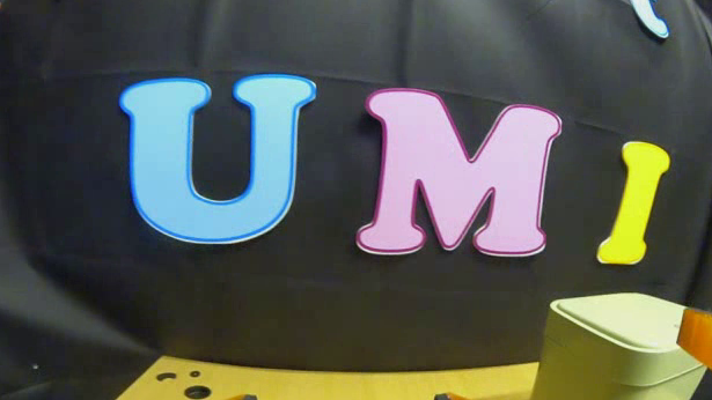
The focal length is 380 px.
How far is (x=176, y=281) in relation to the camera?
602mm

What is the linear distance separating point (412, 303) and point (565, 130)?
46.8 centimetres

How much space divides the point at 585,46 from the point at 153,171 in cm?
84.8

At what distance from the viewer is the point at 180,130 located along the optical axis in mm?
564

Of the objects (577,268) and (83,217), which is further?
(577,268)

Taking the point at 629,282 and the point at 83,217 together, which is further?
the point at 629,282

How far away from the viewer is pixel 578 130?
0.599 meters

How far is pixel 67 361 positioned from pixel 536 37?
1.208 m

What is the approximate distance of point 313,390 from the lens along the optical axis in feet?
2.019

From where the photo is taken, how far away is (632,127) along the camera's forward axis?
0.579 m

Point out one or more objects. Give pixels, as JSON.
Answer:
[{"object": "pale green garbage bin", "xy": [613, 371]}]

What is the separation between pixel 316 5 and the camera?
0.576m

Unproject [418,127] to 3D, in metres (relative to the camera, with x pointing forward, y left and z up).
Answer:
(0.608, -0.105, 0.139)

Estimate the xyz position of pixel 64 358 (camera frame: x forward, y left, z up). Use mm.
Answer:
(522, 607, -355)

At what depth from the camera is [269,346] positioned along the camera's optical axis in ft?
2.123

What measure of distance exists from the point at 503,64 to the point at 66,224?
0.885m

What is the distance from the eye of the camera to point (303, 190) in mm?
607

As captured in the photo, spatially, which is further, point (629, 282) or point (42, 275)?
point (629, 282)
